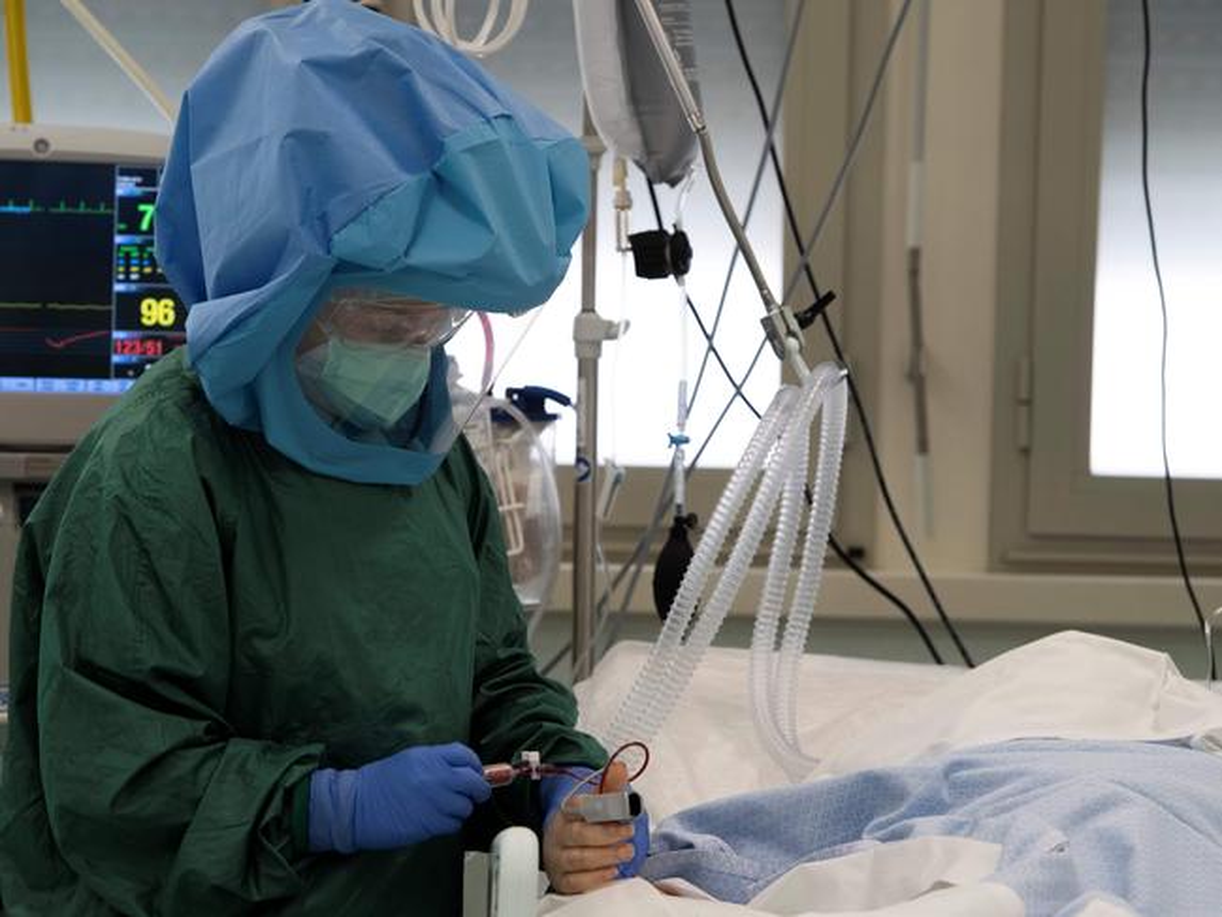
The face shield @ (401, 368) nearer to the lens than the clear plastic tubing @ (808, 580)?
Yes
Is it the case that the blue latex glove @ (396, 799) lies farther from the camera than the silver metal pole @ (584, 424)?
No
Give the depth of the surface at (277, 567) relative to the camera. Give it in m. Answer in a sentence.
The z-distance from the camera to the surface at (277, 567) is 2.7 m.
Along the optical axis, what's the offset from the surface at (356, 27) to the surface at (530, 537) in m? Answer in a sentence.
Compared with the surface at (356, 27), the surface at (530, 537) is farther from the lens by 1.3 m.
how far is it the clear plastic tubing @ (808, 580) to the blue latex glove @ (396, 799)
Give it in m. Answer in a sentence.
The estimated distance from the blue latex glove @ (396, 799) to the clear plastic tubing @ (808, 580) is 1.0 m.
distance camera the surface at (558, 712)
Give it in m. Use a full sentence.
The camera's distance to the surface at (558, 712) comes out to 3.0 m.
